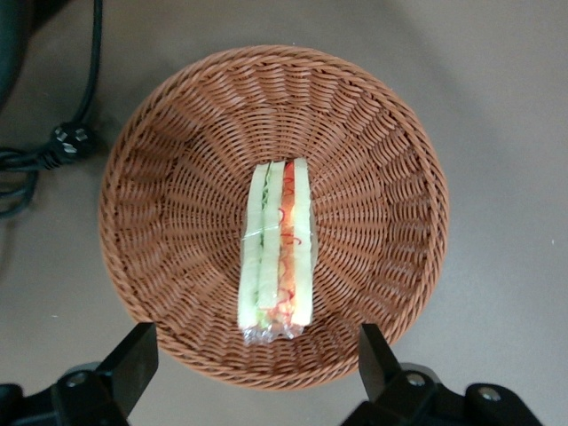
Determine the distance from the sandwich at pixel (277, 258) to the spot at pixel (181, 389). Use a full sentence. The sandwich at pixel (277, 258) and the spot at pixel (181, 389) are 22.1 cm apart.
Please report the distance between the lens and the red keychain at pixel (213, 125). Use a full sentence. I can't find the red keychain in this picture.
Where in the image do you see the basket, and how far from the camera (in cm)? (159, 177), 31.6 cm
